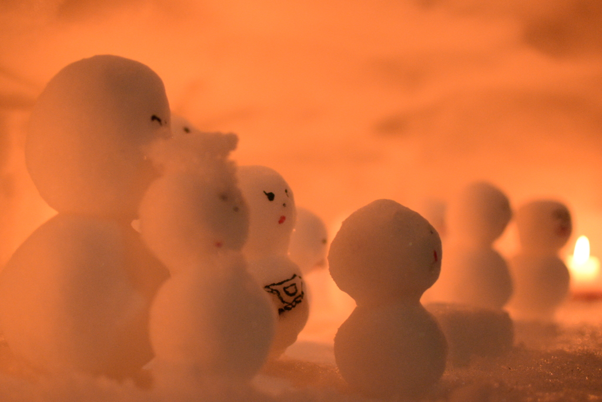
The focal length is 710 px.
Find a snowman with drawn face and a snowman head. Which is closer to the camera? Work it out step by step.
Snowman with drawn face: pixel (273, 250), depth ≈ 60.8 cm
Snowman head: pixel (96, 136), depth ≈ 47.8 cm
Comparison: 47.8 < 60.8
Closer to the camera: snowman head
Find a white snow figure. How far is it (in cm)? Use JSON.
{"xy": [203, 266], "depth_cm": 46.1}
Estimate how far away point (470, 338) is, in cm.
62.9
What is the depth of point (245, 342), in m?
0.456
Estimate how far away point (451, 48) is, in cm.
82.2
